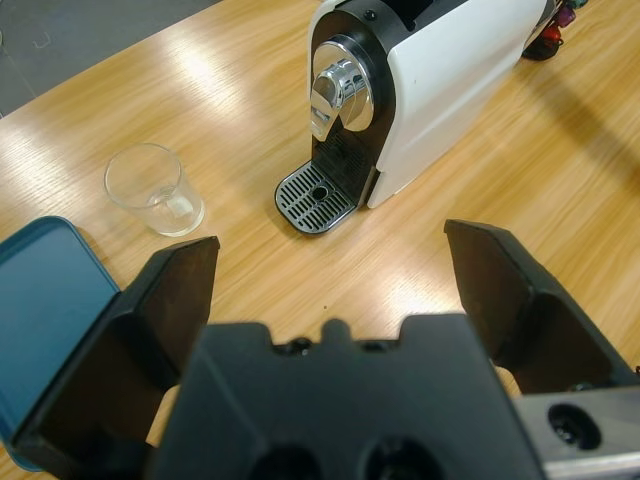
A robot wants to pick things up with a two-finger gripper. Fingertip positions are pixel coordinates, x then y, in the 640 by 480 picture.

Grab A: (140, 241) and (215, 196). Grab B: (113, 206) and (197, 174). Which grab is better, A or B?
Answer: B

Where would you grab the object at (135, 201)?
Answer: [[117, 215], [190, 163]]

